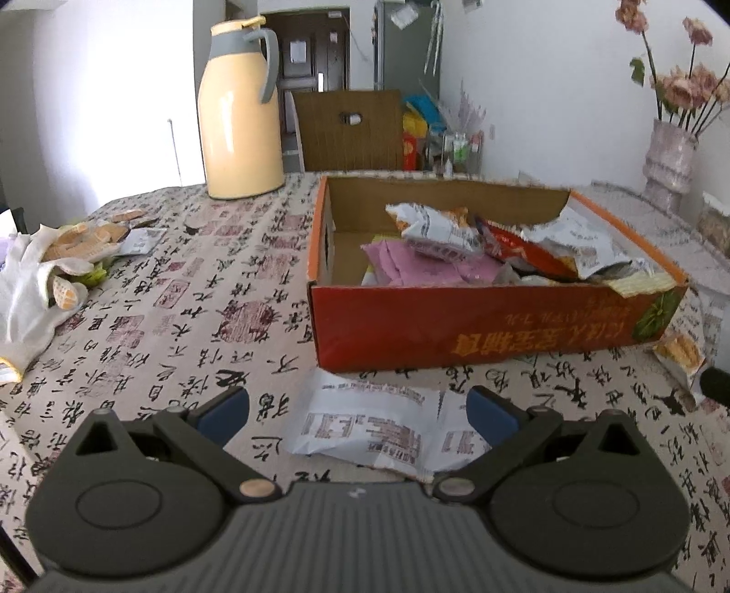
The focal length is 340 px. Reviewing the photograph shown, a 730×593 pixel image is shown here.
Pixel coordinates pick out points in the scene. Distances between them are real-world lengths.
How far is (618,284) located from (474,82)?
226.3cm

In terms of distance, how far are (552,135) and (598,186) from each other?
0.654m

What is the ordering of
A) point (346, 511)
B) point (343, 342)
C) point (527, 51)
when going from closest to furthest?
point (346, 511)
point (343, 342)
point (527, 51)

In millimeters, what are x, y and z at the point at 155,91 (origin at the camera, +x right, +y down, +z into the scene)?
(-1603, -1691, 1944)

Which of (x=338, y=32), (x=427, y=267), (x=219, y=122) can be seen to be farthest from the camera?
(x=338, y=32)

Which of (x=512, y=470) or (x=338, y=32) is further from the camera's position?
(x=338, y=32)

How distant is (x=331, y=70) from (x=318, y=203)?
15.266 feet

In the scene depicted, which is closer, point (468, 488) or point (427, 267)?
point (468, 488)

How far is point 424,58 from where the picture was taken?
2350mm

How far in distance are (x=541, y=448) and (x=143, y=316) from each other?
314mm

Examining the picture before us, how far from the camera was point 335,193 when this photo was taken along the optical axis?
371 mm

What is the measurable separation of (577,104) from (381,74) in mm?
2080

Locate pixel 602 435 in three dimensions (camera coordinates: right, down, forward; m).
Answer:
(0.063, 0.034, 0.067)

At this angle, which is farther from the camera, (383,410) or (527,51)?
(527,51)

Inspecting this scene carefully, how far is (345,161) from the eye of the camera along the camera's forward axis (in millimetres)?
1116

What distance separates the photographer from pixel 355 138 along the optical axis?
3.580ft

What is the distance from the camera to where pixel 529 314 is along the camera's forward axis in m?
0.197

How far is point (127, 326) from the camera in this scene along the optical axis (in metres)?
0.258

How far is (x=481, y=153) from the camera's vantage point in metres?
1.872

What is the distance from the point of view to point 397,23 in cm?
214.8

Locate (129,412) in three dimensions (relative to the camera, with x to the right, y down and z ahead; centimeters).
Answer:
(-15.5, 7.3, 18.5)

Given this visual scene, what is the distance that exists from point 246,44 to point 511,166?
1.518 metres

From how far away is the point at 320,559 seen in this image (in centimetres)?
4.1
